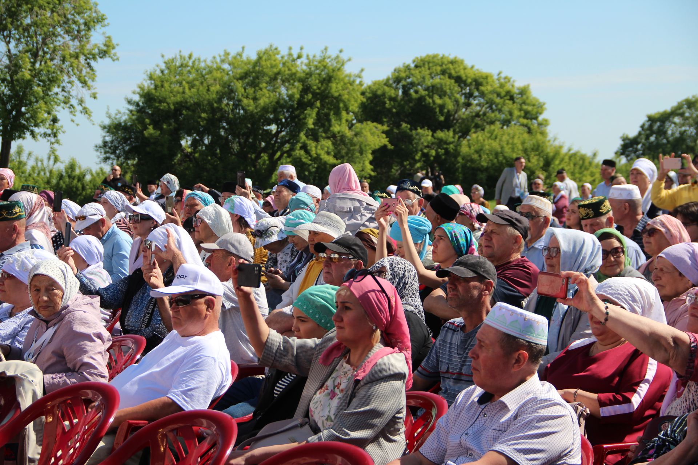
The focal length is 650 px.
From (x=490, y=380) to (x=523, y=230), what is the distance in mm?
2438

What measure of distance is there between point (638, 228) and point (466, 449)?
4633 millimetres

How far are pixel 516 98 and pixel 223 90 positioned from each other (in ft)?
90.8

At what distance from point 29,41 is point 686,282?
2541 centimetres

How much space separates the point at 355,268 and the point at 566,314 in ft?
4.63

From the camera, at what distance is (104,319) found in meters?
5.59

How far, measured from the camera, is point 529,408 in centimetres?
243

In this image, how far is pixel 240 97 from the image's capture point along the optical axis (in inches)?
1158

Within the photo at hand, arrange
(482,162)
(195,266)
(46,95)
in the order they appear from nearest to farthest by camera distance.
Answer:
(195,266)
(46,95)
(482,162)

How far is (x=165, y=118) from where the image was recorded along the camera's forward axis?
94.3ft

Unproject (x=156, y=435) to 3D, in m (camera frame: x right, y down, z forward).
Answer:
(-0.84, 0.89, 2.85)

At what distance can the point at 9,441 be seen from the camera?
3.22 m

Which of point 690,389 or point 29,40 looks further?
point 29,40

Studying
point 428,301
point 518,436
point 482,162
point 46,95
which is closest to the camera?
point 518,436

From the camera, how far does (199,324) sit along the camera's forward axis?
3.62m

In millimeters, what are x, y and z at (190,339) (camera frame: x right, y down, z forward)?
(-861, 584, 3539)

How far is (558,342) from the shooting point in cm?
395

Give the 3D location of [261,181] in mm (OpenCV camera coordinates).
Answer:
(-3943, -2310, 29219)

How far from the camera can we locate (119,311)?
222 inches

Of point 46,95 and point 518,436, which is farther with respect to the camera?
point 46,95

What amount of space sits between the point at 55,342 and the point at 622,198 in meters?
5.32

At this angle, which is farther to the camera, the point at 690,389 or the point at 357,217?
the point at 357,217

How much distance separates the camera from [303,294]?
3695mm
